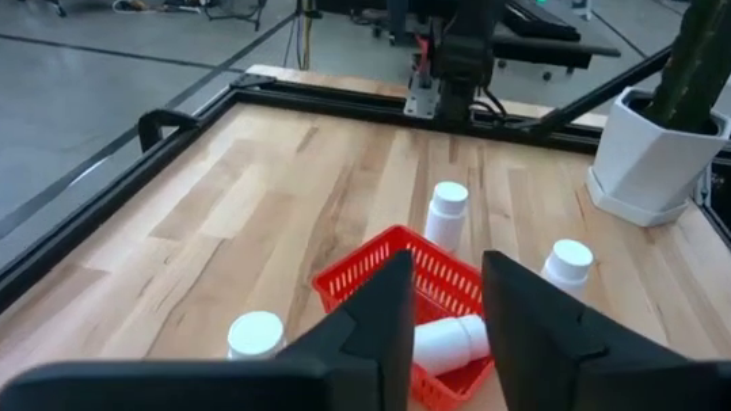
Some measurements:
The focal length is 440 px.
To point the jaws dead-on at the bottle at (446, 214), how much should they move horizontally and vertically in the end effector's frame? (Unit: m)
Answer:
Go 0.028 metres right and 0.122 metres down.
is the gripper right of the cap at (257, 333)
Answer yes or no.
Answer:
yes
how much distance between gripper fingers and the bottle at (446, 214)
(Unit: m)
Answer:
It's 0.348 metres.
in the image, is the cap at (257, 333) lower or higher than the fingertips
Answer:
In the image, the cap at (257, 333) appears lower than the fingertips.
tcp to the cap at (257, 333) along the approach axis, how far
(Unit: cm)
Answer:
Close to 14.6 centimetres.
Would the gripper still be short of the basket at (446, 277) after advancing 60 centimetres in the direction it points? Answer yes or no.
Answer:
no
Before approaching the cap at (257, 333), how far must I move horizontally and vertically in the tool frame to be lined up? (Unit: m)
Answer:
The gripper should go 0.112 metres left and 0.133 metres down.
